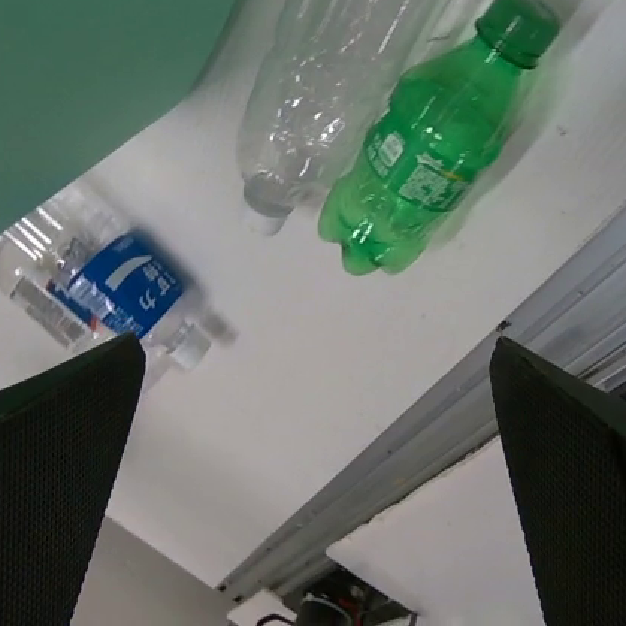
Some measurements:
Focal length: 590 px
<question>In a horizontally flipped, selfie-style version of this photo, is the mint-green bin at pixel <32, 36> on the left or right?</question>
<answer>right</answer>
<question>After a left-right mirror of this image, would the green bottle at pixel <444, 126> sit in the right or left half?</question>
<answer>left</answer>
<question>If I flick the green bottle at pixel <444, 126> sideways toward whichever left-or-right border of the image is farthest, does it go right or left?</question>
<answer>left</answer>
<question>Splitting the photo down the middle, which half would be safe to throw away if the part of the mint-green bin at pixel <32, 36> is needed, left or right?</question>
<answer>right</answer>
